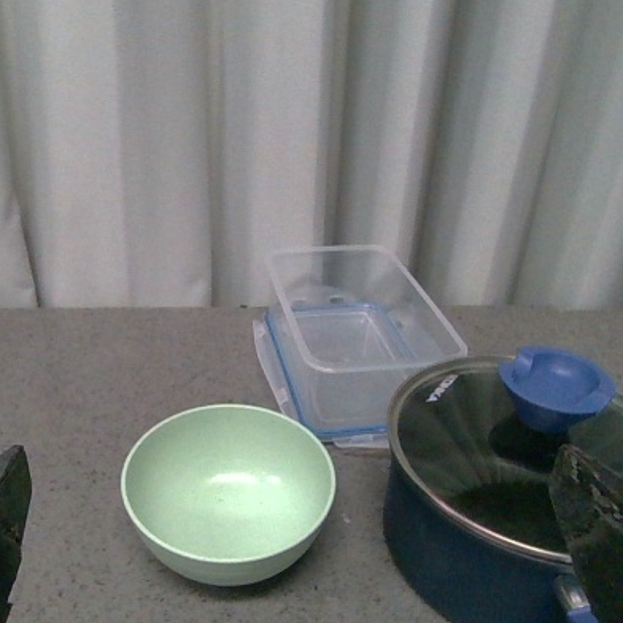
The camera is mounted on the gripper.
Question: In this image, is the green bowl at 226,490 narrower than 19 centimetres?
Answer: yes

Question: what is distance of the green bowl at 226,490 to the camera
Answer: 18 inches

